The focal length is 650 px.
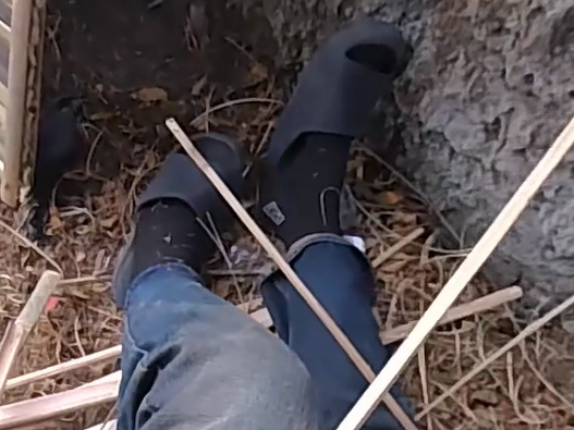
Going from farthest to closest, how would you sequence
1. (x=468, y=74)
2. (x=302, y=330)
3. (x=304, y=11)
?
(x=304, y=11) > (x=468, y=74) > (x=302, y=330)

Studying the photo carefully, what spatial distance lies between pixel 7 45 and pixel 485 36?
1.929 ft

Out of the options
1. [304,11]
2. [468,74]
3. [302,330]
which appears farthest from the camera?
[304,11]

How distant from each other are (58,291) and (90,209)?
0.476 ft

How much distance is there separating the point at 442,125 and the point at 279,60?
0.29 metres

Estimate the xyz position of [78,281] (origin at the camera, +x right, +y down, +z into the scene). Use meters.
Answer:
(-0.300, 0.095, 0.888)

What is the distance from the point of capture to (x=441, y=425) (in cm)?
85.1

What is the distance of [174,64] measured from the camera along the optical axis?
1085mm

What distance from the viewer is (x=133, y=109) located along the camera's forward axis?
1038mm

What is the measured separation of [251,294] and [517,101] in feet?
1.32

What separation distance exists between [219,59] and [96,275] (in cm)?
42.0

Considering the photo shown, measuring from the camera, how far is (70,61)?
41.78 inches

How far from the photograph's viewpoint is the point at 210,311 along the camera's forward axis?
1.415 ft

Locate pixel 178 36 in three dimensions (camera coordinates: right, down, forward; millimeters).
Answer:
(-188, -294, 1102)

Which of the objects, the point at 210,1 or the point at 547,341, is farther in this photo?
the point at 210,1

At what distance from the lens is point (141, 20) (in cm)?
111.9

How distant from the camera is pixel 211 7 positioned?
111.7 cm

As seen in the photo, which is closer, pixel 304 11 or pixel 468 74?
pixel 468 74

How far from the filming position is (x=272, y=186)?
3.189ft

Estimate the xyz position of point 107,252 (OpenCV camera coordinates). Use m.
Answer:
(-0.264, 0.054, 0.915)

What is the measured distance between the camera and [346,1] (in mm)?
982

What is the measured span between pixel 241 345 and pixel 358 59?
0.61 meters

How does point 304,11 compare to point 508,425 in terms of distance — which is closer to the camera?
point 508,425
